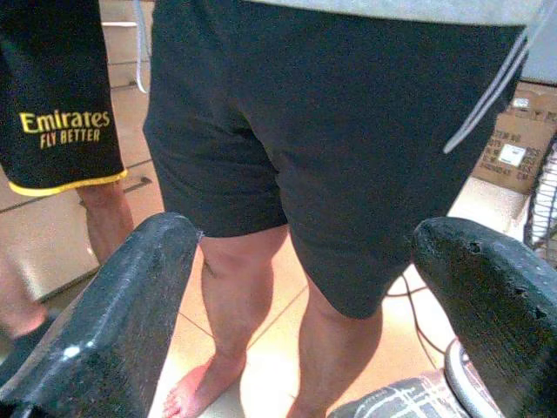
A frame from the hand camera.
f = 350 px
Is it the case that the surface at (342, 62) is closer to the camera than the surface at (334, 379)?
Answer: Yep
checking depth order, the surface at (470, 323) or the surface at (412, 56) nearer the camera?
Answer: The surface at (470, 323)
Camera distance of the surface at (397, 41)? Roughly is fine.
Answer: 211 mm
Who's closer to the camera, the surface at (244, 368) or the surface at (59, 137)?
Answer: The surface at (59, 137)
